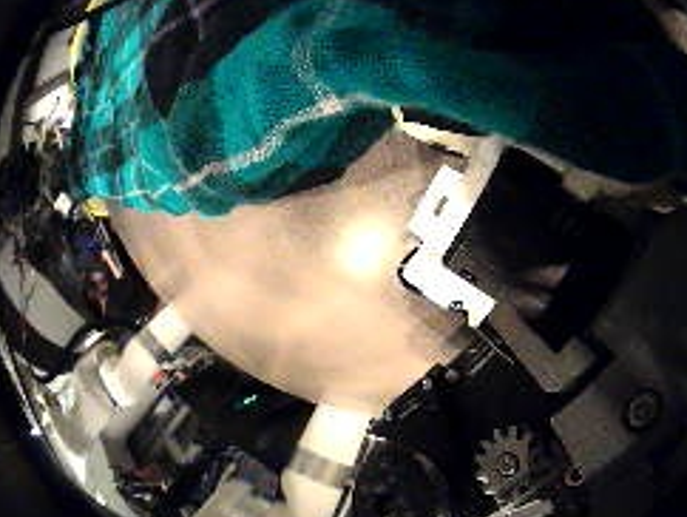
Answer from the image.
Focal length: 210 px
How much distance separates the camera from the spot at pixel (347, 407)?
219 millimetres
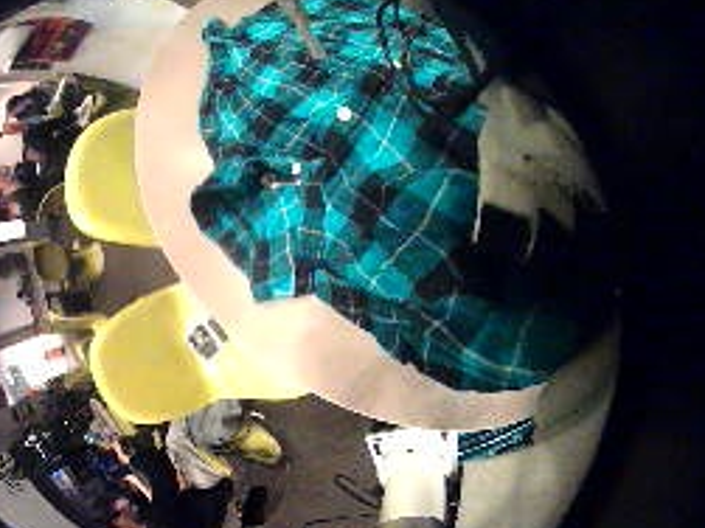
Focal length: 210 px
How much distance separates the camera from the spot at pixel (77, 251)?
996 millimetres
